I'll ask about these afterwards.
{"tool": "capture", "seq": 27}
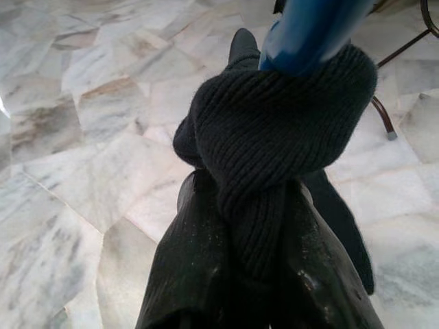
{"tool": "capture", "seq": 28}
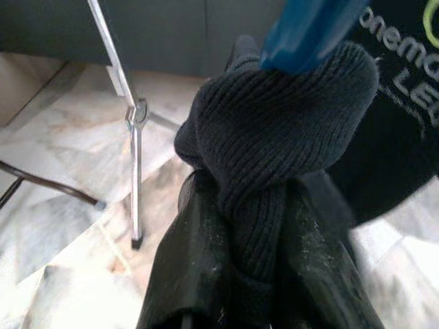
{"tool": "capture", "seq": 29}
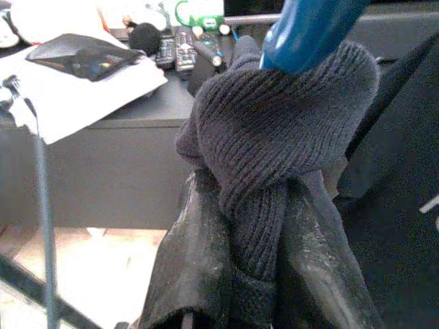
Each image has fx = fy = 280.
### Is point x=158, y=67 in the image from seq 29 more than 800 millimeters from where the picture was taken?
nope

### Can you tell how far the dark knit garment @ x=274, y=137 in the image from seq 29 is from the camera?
60 millimeters

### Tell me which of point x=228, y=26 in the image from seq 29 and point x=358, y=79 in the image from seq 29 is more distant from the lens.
point x=228, y=26 in the image from seq 29

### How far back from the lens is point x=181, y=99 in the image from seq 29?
462 millimeters

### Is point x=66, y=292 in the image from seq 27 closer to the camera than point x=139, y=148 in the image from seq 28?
nope

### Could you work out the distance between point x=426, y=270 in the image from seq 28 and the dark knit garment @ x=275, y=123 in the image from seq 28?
889 millimeters

